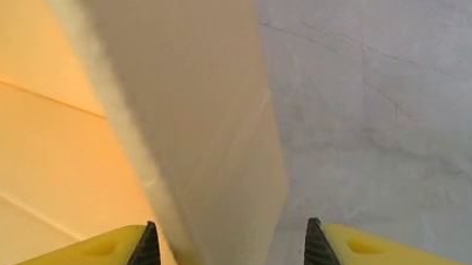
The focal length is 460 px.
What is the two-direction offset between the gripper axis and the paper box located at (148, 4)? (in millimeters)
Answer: Left by 13 millimetres, then up by 51 millimetres
